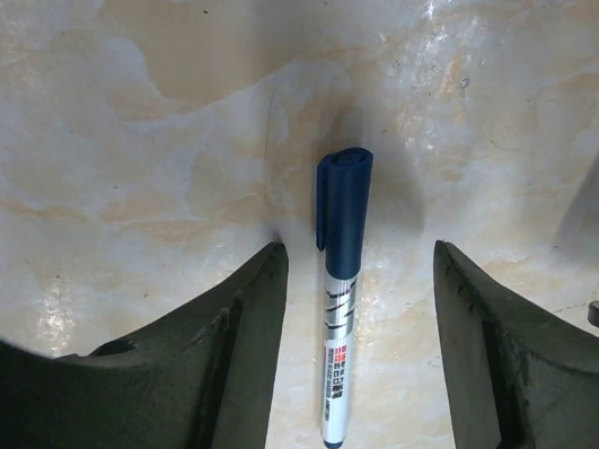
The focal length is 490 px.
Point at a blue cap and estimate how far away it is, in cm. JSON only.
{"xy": [345, 165], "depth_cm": 13.0}
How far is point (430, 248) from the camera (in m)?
0.164
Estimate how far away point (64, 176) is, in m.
0.126
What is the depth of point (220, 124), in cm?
12.6
